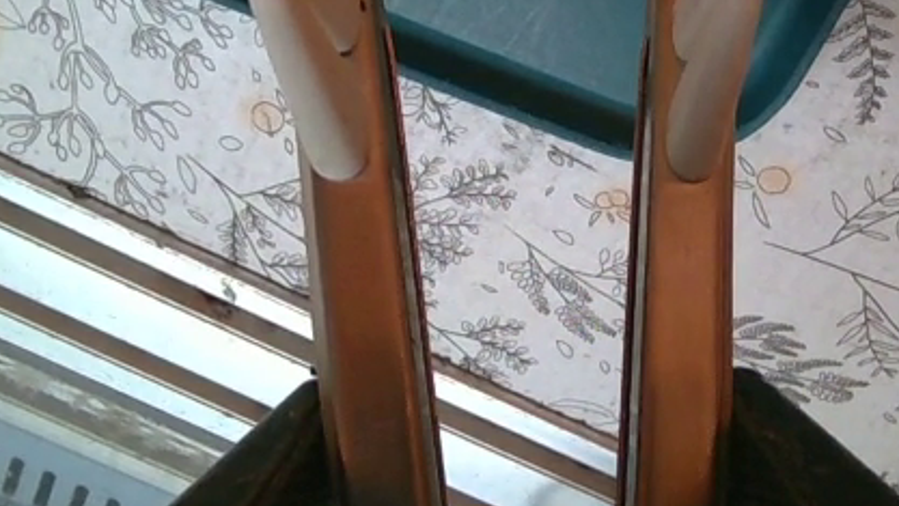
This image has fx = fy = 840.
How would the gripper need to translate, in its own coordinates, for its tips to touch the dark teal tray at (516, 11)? 1 mm to the left, 6 mm up, 123 mm forward.
